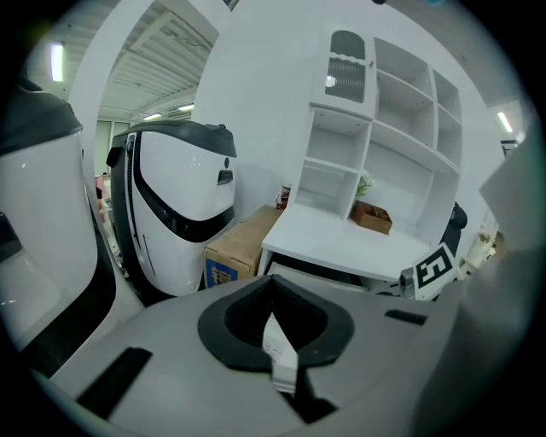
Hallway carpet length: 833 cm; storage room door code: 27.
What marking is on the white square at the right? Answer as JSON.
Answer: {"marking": "black-and-white square fiducial-style pattern"}
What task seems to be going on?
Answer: The task isn't clear, but the camera seems to be facing a mostly empty white desk and shelf unit.
How much distance separates the camera from the spot at (272, 225), in centimetres?
Answer: 57.2
Please report the distance between the lens and the desk at (332, 235). I need it in centimetres.
Answer: 40.6
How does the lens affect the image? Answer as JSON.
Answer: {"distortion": "fisheye", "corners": "dark"}
please estimate depth for the spot at (371, 244)
I need it in centimetres.
Answer: 39.7
Say the depth of the spot at (203, 185). I need it in centimetres.
Answer: 45.6
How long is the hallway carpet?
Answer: The hallway carpet is 833 cm long.
